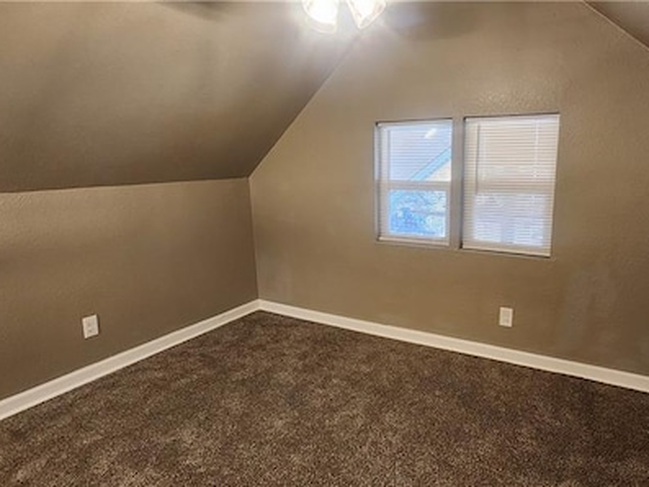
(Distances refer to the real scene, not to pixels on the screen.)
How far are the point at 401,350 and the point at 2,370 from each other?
2238 mm

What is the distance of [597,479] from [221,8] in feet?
8.47

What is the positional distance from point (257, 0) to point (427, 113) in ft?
3.90

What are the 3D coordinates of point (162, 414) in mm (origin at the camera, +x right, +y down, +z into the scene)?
(-822, 880, 2389)

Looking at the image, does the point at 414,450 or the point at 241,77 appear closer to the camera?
the point at 414,450

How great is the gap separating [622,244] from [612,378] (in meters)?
0.78

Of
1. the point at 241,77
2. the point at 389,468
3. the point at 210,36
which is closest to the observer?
the point at 389,468

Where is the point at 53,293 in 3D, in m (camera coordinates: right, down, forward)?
(-1.51, 0.28, 2.66)

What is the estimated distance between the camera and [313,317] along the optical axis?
143 inches

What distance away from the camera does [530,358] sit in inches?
105

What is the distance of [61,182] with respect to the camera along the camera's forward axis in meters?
2.60

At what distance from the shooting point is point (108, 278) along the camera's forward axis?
2.91 m

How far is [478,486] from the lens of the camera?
1738 millimetres

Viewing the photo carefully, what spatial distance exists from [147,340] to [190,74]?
5.86ft

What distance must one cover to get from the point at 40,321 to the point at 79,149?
0.97 m

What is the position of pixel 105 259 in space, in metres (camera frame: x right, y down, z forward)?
(-1.33, 0.10, 2.88)

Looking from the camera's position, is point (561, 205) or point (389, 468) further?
point (561, 205)

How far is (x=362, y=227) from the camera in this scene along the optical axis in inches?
127

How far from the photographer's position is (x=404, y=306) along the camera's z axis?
3141mm

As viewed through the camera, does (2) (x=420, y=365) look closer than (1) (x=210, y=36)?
No

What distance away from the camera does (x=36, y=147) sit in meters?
2.27

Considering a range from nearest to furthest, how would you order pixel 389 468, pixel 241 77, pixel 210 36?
pixel 389 468, pixel 210 36, pixel 241 77

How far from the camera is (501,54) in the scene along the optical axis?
245 cm
